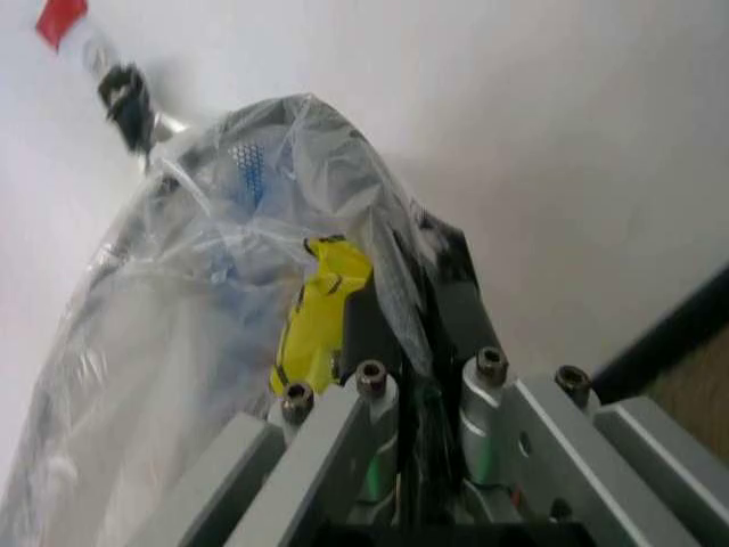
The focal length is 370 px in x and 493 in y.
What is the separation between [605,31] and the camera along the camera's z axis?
0.349 metres

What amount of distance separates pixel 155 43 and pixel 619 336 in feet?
1.885

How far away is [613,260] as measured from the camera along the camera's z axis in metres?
0.413

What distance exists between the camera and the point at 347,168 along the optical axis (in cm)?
14.6

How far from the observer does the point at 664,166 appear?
0.380m

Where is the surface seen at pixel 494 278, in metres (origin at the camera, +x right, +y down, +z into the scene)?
(0.156, 0.002, 0.426)

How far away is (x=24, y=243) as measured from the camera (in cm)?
45.4

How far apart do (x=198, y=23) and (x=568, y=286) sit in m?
0.454

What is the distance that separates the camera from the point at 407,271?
0.393 ft

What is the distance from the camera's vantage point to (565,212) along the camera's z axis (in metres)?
0.400

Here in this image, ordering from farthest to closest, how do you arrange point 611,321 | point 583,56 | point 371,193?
1. point 611,321
2. point 583,56
3. point 371,193

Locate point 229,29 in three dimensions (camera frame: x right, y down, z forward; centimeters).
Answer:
(-13.1, -18.5, 36.9)

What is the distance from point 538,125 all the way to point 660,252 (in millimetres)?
182

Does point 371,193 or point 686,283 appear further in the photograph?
point 686,283

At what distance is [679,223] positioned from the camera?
15.62 inches

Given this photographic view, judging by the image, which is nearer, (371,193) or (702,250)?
(371,193)

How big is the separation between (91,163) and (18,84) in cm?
8.9

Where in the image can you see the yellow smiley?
(319, 315)
